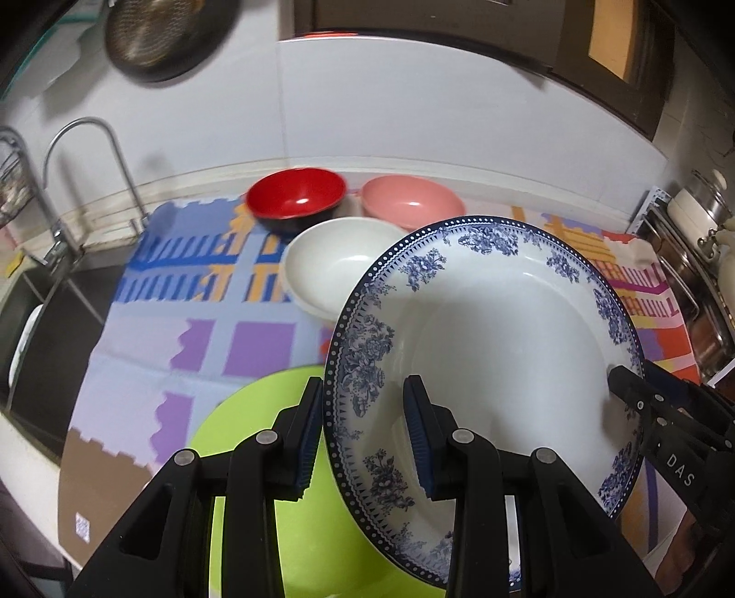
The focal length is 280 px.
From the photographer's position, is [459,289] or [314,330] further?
[314,330]

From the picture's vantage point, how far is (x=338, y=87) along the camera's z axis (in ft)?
0.91

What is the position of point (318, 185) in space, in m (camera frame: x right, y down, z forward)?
(-0.058, -0.161, 0.330)

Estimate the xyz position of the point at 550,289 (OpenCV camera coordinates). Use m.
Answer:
(0.114, -0.014, 0.145)

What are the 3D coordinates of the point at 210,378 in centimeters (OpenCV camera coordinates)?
(-13.7, 5.9, 22.1)

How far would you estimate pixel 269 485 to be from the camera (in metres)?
0.06

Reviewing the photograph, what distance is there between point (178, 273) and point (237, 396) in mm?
203

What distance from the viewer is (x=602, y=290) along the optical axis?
0.461ft

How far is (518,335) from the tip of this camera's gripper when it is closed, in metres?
0.09

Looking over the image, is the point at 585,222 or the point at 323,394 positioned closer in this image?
the point at 323,394

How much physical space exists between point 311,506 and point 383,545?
0.10 metres

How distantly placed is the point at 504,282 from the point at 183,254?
369mm

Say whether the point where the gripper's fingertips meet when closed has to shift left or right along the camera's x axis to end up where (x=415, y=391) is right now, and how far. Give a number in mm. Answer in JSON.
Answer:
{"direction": "right", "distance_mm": 18}

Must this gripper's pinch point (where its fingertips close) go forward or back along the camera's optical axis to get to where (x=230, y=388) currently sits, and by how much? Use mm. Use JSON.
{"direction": "forward", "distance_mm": 87}

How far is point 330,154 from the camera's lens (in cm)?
35.9

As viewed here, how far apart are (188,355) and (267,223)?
0.15 m

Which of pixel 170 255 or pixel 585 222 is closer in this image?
pixel 170 255

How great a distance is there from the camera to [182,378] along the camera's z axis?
218 millimetres

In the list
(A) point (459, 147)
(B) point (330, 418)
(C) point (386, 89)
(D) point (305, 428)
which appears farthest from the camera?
(A) point (459, 147)

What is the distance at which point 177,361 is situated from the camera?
0.23 metres

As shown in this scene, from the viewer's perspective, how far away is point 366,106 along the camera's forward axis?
0.30 meters

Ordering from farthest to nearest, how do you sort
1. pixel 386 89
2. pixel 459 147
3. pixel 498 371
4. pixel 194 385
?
pixel 459 147
pixel 386 89
pixel 194 385
pixel 498 371

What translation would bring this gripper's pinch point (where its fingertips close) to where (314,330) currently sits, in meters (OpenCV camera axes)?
(-0.045, -0.018, 0.127)

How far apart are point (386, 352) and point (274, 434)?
2.45 inches

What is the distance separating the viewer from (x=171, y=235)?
342 millimetres

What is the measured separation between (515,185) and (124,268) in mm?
645

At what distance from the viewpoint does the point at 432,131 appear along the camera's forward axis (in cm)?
32.9
